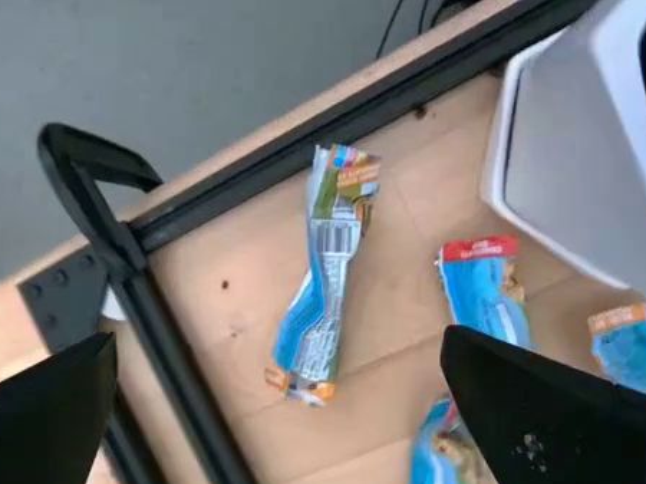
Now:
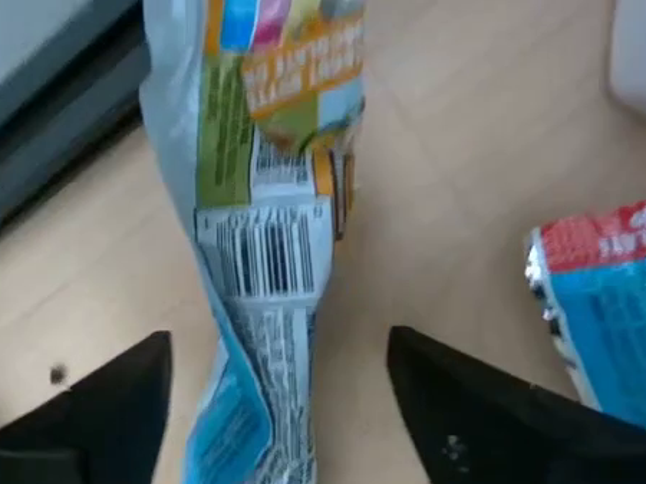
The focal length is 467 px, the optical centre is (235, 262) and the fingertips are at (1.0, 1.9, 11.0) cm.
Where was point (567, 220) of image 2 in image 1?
[454, 242]
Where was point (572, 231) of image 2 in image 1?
[454, 247]
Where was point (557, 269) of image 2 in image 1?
[446, 261]
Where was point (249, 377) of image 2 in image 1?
[320, 283]
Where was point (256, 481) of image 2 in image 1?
[315, 328]
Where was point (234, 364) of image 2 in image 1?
[314, 278]
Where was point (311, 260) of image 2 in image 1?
[351, 242]
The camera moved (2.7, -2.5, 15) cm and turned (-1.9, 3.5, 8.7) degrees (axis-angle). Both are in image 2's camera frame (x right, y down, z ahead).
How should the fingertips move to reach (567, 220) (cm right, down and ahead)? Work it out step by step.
Match in image 1: (454, 242)
Lens distortion: small
With the camera's turn undone = (454, 242) rotated by (1.9, -3.5, -8.7) degrees = (414, 197)
Shift in x = 414 - 567 = -153 px
Pixels from centre = 414 - 235 = 179 px
Depth = (focal length * move right - pixels from centre * move ahead) / shift = (467 * 2.7 - 179 * 15) / (-153) = (1260.9 - 2685) / (-153) = -1424.1 / (-153) = 9.3 cm
Right of the camera = (x - centre x) * depth / focal length = (567 - 235) * 9.3 / 467 = 6.6 cm
Down from the camera = (y - centre y) * depth / focal length = (220 - 262) * 9.3 / 467 = -0.8 cm
From the fingertips = (right, down, depth) - fingertips = (6.6, -0.8, 9.3) - (1.0, 1.9, 11.0) = (5.6, -2.7, -1.7) cm
Would the fingertips close on that exact spot? no
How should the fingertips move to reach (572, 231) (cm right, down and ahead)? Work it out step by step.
Match in image 1: (454, 247)
Lens distortion: small
With the camera's turn undone = (454, 247) rotated by (1.9, -3.5, -8.7) degrees = (415, 202)
Shift in x = 415 - 572 = -157 px
Pixels from centre = 415 - 235 = 180 px
Depth = (focal length * move right - pixels from centre * move ahead) / shift = (467 * 2.7 - 180 * 15) / (-157) = (1260.9 - 2700) / (-157) = -1439.1 / (-157) = 9.2 cm
Right of the camera = (x - centre x) * depth / focal length = (572 - 235) * 9.2 / 467 = 6.6 cm
Down from the camera = (y - centre y) * depth / focal length = (231 - 262) * 9.2 / 467 = -0.6 cm
From the fingertips = (right, down, depth) - fingertips = (6.6, -0.6, 9.2) - (1.0, 1.9, 11.0) = (5.6, -2.5, -1.8) cm
Would the fingertips close on that exact spot? no
